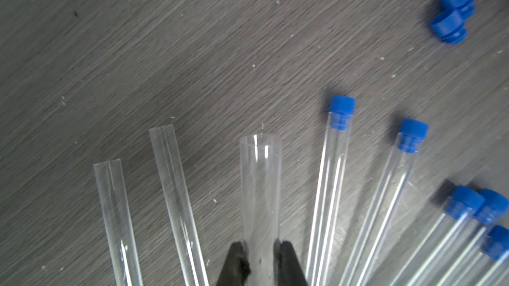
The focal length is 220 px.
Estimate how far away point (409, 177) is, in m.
0.16
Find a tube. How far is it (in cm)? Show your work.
Position in the image: (109, 176)
Edges: (109, 251), (135, 246)
Size in the image = sqrt((135 - 109)^2 + (251 - 246)^2) = 26 px
Actual size ≈ 1.8 cm
Depth = focal length * actual size / size in the image = 220 * 1.8 / 26 = 15.2 cm
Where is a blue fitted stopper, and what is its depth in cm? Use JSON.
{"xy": [465, 201], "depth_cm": 14.8}
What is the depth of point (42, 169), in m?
0.15
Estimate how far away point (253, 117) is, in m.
0.16
